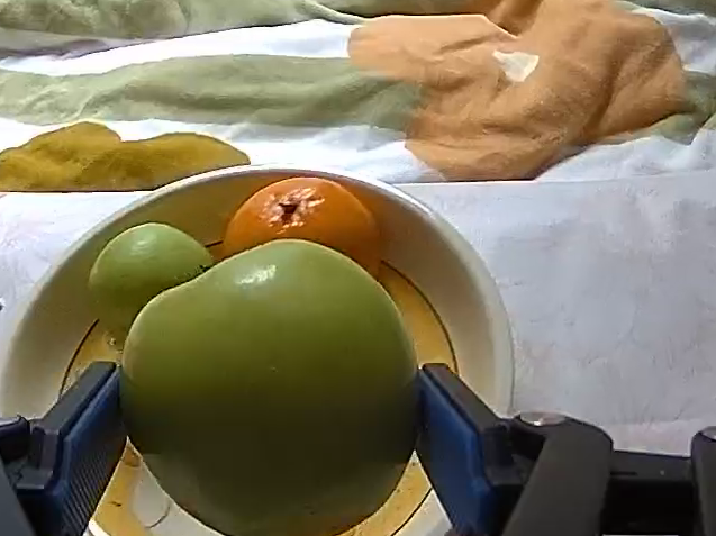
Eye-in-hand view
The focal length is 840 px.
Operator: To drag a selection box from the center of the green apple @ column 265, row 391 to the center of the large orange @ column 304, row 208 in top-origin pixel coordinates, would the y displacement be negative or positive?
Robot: negative
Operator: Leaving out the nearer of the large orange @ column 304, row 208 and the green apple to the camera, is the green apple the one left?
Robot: no
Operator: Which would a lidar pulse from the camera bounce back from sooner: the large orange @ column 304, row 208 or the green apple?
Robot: the green apple
